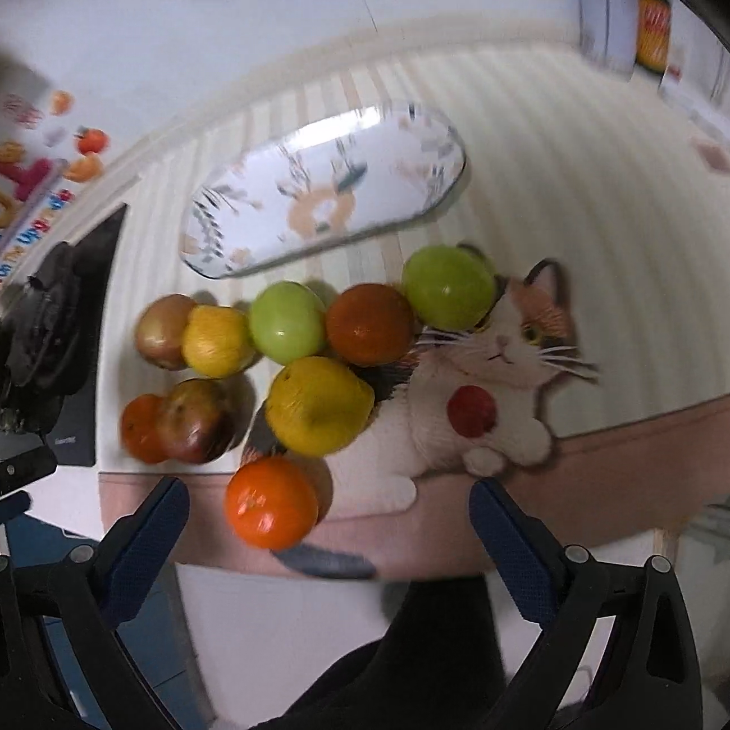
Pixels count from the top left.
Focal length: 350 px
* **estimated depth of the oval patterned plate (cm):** 28
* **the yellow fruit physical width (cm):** 6
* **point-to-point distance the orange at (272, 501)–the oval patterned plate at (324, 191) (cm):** 26
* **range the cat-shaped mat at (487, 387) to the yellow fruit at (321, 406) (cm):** 11
